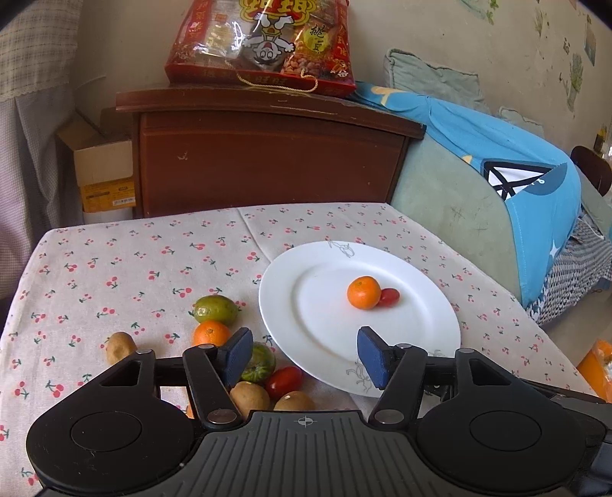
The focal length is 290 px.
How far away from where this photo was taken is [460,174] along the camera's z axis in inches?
15.41

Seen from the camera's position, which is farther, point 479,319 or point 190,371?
point 479,319

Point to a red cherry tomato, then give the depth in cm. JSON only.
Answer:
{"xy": [389, 297], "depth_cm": 28.5}

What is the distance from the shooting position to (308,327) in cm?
24.3

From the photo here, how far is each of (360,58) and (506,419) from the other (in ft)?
2.95

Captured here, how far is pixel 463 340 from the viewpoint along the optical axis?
0.27 meters

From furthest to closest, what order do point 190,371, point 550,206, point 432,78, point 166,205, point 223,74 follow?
point 432,78 > point 223,74 > point 166,205 > point 550,206 > point 190,371

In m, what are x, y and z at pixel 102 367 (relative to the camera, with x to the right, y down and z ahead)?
(-0.157, 0.079, 0.168)

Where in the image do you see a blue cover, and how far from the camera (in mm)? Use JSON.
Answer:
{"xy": [528, 199], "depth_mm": 289}

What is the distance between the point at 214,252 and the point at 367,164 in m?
0.31

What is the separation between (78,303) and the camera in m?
0.20

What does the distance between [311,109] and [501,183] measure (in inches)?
11.38

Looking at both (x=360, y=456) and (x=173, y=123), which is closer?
(x=360, y=456)

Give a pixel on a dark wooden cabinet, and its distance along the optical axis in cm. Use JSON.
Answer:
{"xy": [268, 153], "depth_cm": 39.1}

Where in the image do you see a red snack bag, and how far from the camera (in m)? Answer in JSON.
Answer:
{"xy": [264, 42], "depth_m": 0.426}

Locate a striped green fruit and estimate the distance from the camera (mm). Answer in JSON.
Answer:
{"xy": [260, 361], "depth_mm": 185}

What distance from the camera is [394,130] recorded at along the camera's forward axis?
42.5cm

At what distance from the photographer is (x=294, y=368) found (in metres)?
0.20

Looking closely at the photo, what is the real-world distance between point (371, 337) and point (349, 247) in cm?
22.4

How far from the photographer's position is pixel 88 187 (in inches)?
16.16

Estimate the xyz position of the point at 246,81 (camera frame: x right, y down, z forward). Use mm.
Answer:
(-118, -355, 465)

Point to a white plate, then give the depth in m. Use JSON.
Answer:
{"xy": [325, 337], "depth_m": 0.239}

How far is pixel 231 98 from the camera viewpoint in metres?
0.31
